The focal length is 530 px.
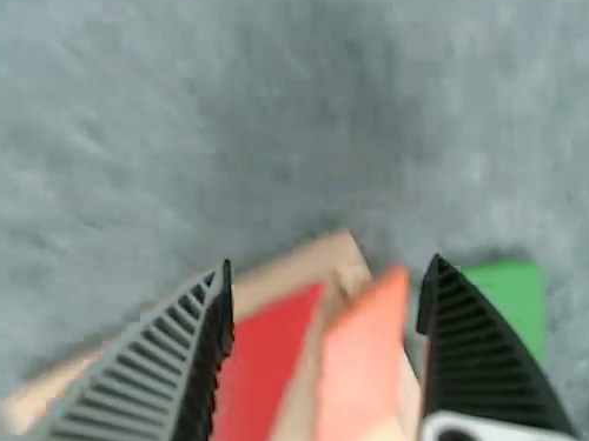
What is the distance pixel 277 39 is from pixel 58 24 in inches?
2.08

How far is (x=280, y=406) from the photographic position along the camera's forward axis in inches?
6.25

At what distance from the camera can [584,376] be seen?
0.564 feet

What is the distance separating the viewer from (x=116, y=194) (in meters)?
0.138

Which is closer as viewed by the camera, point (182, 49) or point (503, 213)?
point (182, 49)

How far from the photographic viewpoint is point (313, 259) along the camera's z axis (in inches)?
5.93

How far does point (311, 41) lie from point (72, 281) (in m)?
0.092

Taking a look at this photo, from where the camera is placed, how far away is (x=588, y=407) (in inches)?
6.88

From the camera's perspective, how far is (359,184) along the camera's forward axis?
0.147 m

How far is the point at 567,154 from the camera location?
0.154 metres

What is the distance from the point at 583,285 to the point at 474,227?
4.1cm

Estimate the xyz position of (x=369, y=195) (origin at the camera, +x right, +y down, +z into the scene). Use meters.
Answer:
(0.021, -0.007, 0.148)

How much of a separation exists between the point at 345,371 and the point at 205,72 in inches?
3.64

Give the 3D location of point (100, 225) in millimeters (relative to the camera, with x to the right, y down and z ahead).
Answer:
(-51, 1, 140)

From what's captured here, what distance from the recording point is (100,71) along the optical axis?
13.0 centimetres

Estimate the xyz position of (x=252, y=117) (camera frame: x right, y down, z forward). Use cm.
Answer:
(-1.1, -2.7, 13.8)

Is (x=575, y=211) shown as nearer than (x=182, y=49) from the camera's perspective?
No

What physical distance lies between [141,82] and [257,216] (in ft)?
0.149

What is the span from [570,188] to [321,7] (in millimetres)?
88

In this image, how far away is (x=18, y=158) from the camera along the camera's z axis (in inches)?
5.23
